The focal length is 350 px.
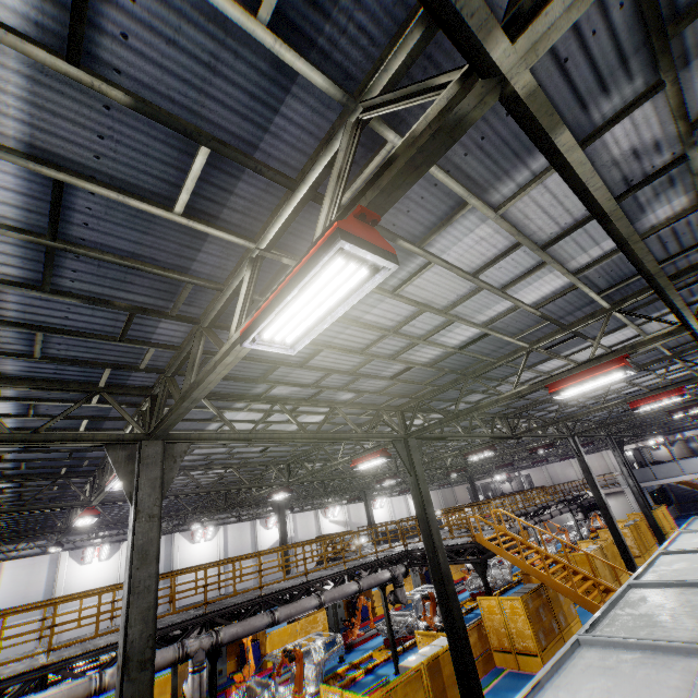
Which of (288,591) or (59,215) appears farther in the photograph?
(288,591)

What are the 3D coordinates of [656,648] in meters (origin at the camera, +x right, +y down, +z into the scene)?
(2.65, 2.59, 3.01)

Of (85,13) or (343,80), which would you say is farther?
(343,80)

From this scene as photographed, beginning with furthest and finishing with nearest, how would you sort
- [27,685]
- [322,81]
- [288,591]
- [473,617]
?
[473,617] > [288,591] > [27,685] > [322,81]

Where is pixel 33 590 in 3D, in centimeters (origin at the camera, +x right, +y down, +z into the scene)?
(-2269, 1736, 2508)

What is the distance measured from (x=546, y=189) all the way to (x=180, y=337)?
18.9 feet

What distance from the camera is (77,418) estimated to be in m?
7.81

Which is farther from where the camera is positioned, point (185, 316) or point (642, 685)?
point (185, 316)

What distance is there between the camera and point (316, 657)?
45.9ft

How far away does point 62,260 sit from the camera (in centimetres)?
397

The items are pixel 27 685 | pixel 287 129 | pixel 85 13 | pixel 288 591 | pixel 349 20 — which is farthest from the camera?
pixel 288 591

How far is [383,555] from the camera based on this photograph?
1720cm

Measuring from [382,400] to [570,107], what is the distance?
8.77 meters

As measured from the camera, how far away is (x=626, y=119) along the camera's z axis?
371 centimetres

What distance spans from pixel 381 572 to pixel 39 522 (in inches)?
753

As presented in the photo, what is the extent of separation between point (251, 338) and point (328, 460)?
53.5 feet

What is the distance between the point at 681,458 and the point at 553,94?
48.4 m

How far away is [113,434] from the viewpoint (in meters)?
6.45

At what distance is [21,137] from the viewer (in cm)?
282

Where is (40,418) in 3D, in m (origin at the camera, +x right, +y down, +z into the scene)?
(-6.55, 1.47, 7.42)

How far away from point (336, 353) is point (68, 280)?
460cm

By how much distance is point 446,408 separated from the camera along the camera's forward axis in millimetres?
13367

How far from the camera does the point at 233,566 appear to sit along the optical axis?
12.6 m
